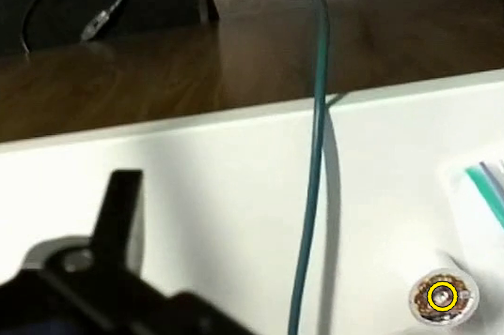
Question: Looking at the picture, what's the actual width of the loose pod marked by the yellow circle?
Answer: 4.9 cm

